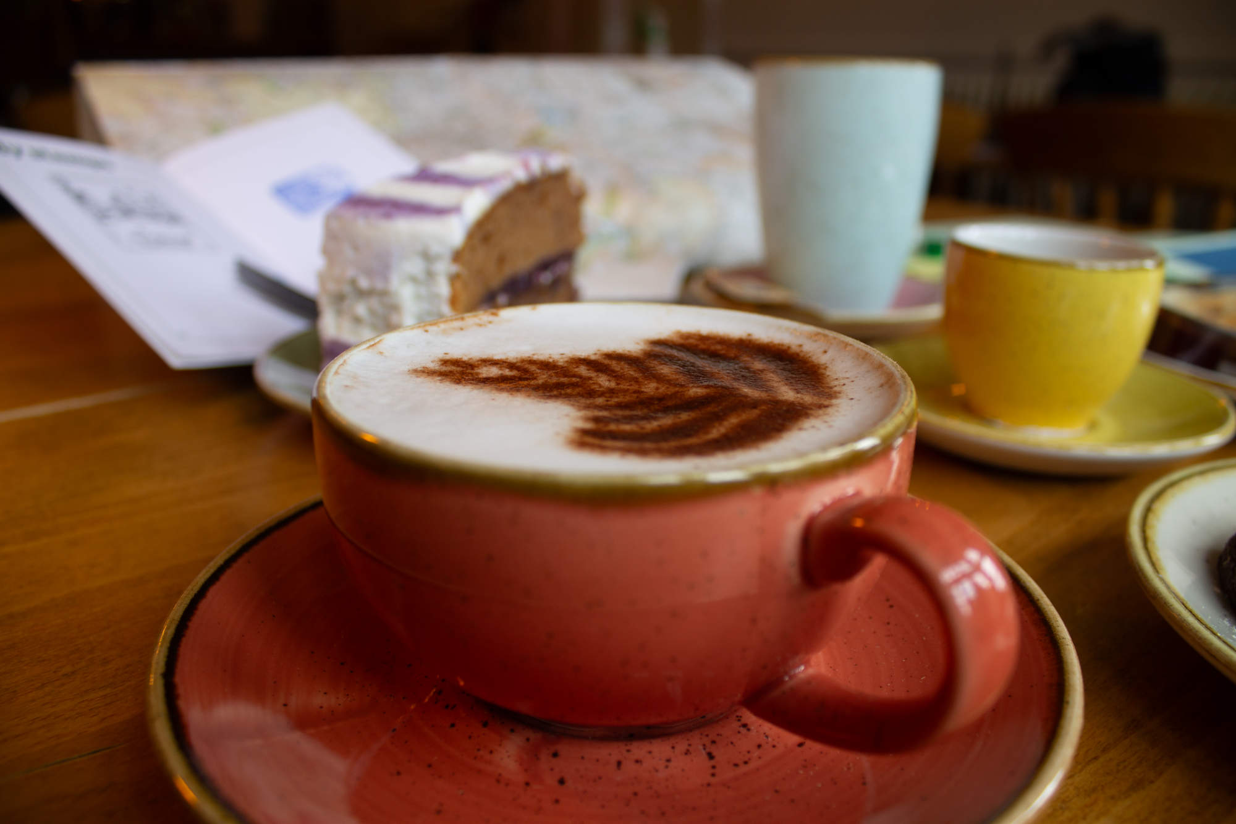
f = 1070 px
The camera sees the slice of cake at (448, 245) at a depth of 32.1 cm.
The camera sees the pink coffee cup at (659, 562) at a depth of 17.1 cm.
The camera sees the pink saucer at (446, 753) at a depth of 18.7 cm.
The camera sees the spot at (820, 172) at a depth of 41.5 cm.
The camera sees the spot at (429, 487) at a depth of 17.2 cm.
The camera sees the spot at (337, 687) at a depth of 19.9 cm.
